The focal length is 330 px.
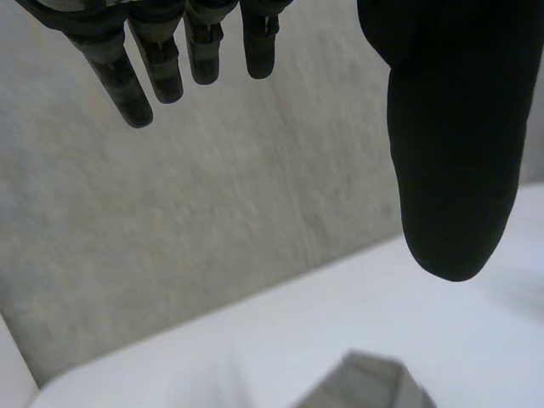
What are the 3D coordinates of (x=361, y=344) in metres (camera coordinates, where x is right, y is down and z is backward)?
(0.131, 0.203, -0.488)

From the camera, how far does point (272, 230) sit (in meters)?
0.702

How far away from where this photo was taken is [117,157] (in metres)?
0.602

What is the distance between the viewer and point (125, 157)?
0.605 metres

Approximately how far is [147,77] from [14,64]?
0.206m

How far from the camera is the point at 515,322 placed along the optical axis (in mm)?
455

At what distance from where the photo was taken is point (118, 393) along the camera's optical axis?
0.517 m

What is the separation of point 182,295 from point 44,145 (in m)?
0.366

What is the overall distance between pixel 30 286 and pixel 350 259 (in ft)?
2.050

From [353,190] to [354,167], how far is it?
0.173 ft

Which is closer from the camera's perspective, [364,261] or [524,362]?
[524,362]

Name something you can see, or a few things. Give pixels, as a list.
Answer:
- towel [366, 384]

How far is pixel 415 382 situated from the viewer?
1.315 ft

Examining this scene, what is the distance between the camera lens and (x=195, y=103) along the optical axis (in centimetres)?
62.8

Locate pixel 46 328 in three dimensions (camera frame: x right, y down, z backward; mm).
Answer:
(-413, 222, -603)

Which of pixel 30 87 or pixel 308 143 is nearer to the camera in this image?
pixel 30 87

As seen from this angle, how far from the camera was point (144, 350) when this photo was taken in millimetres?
612

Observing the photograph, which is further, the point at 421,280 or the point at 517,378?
the point at 421,280
